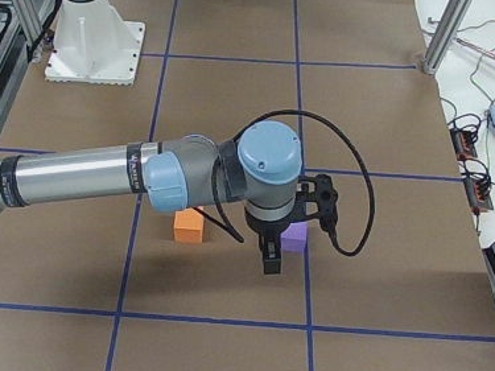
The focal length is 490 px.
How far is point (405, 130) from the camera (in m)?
1.318
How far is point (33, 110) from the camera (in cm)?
134.9
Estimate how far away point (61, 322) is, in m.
1.009
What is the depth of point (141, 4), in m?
1.624
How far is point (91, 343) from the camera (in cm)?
98.8
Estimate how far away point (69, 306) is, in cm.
103.0
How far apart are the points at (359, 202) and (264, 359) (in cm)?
44.8
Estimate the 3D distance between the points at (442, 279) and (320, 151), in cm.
41.9
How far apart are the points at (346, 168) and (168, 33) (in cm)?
71.3
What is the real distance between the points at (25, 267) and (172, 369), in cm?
40.0
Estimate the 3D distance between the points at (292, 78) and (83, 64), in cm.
61.2
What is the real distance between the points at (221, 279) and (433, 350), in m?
0.452
